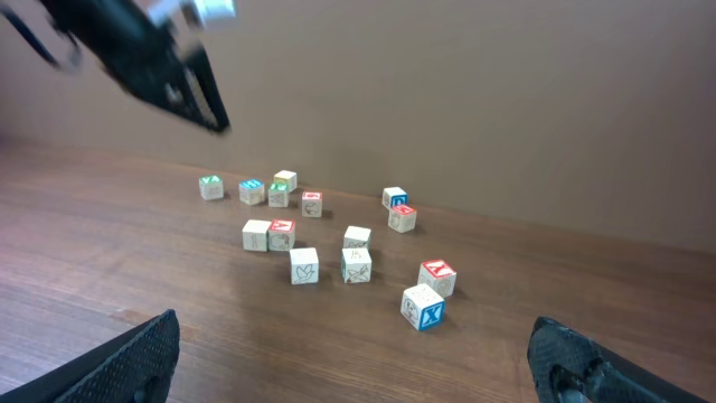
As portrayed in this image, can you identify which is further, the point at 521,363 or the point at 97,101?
the point at 97,101

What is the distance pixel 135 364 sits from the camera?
76 millimetres

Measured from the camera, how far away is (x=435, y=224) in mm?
567

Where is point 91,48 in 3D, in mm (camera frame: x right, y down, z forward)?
(-215, -124, 293)

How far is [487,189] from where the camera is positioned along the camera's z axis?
59.8 cm

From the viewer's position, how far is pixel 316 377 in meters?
0.302

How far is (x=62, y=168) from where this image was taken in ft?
2.227

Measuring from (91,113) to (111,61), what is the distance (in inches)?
22.80

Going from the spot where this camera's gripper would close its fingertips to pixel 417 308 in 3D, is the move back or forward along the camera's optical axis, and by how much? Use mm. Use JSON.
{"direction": "forward", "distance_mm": 256}

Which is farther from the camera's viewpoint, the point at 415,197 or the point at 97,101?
the point at 97,101

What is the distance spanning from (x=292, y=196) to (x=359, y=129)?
162mm

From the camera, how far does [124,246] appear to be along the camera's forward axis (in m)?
0.458

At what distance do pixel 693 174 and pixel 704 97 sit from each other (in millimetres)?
107

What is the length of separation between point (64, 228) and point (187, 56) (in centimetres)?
35.9

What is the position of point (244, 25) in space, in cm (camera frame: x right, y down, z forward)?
(-18.2, -28.9, 59.5)

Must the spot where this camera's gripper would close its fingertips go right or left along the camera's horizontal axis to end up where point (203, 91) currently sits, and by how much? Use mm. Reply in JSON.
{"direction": "left", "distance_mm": 134}

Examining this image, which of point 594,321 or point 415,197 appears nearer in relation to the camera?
point 594,321

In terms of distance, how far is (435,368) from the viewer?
31.8 cm

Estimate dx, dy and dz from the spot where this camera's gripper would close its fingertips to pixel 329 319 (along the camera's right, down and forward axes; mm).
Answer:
(-25, 85, 270)

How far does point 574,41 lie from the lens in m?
0.487

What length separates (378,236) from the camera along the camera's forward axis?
52.2cm

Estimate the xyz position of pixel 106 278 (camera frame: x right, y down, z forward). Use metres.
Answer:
(-0.275, 0.086, 0.400)

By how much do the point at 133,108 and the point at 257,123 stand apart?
0.275m

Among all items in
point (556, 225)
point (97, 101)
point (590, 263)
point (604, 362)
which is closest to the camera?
point (604, 362)

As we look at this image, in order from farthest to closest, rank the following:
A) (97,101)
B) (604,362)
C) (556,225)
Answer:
(97,101) → (556,225) → (604,362)

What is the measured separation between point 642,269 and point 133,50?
641 millimetres

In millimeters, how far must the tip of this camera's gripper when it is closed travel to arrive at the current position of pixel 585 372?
52
